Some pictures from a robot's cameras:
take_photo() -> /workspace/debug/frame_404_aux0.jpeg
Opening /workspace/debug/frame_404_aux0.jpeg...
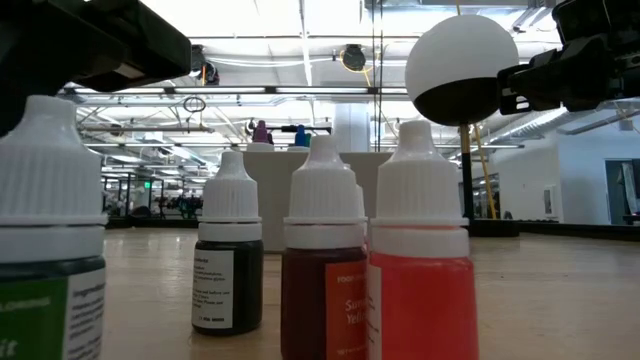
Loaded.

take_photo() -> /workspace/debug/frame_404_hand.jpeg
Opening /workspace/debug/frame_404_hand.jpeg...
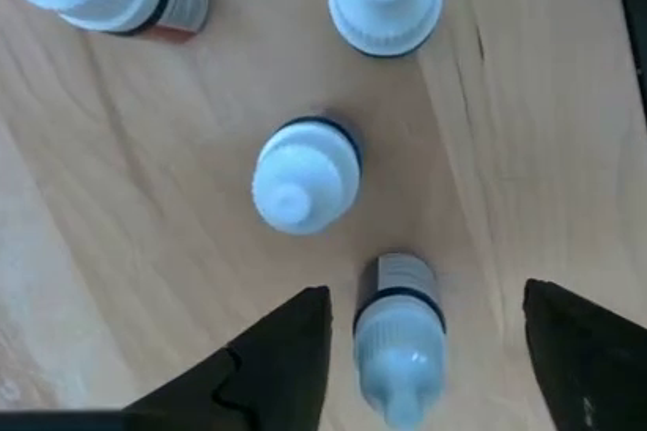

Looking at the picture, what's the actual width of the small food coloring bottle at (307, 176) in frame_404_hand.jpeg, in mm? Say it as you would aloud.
eighteen millimetres
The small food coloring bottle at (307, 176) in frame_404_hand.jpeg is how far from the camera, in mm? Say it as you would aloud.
seventy-five millimetres
